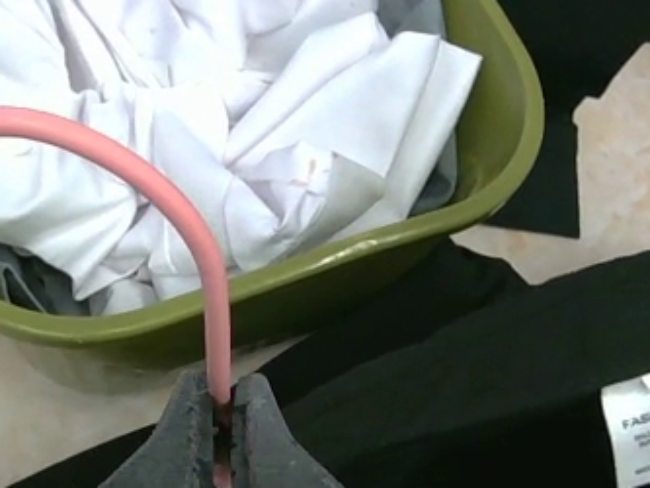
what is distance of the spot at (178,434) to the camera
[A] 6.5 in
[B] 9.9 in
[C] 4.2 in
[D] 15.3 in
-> C
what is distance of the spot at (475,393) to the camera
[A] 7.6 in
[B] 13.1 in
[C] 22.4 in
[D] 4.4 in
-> A
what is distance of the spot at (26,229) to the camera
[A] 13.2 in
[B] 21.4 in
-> A
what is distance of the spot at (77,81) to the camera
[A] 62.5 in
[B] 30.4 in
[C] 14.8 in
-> C
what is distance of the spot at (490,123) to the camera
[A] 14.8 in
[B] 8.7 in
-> A
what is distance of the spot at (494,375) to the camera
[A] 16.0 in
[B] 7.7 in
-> B
